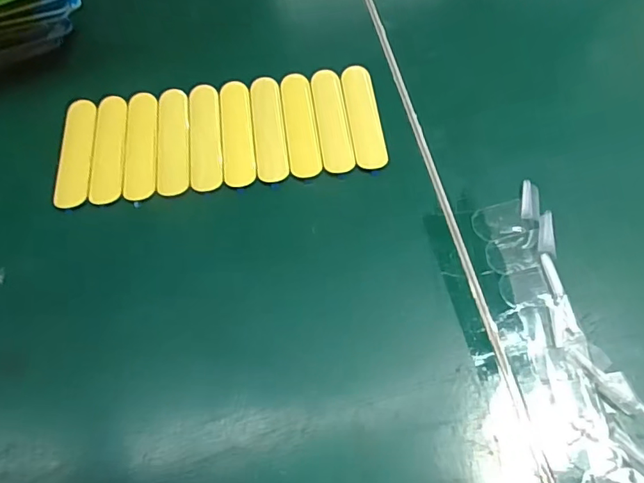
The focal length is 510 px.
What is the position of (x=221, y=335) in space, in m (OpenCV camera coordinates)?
(-0.041, 0.038, 0.208)

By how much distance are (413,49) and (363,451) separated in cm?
19.8

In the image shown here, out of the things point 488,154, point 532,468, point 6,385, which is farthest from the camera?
point 488,154

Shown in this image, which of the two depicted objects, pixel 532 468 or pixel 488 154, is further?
pixel 488 154

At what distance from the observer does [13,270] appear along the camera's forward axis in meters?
0.223

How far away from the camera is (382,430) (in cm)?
18.7

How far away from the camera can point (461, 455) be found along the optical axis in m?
0.181

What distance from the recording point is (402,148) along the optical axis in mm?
239

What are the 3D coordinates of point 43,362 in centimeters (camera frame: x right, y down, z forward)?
(-11.2, 4.9, 20.5)

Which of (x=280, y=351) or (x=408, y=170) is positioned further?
(x=408, y=170)

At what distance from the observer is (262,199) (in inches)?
9.10

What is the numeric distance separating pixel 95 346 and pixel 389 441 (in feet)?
0.399

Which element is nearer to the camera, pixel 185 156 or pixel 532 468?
pixel 532 468

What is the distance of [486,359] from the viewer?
19.6 cm

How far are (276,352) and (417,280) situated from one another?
65mm

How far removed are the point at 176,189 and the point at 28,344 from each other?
88 mm

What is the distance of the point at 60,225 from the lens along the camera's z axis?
0.231 m

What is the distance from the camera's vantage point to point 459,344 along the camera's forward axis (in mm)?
199

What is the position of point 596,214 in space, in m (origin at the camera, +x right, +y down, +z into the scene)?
(0.119, -0.012, 0.221)

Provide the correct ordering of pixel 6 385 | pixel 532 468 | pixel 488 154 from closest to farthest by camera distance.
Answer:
pixel 532 468 → pixel 6 385 → pixel 488 154

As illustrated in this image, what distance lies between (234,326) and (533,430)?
0.120 m

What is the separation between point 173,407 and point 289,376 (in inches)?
1.80

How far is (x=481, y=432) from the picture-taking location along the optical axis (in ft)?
0.606
